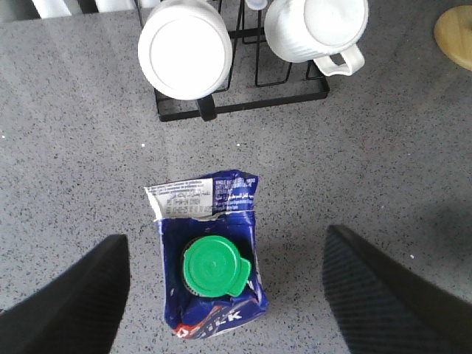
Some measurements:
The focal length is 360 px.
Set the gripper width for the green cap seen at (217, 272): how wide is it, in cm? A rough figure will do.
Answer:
My estimate is 4 cm.
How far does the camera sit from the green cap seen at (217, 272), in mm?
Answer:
Roughly 195 mm.
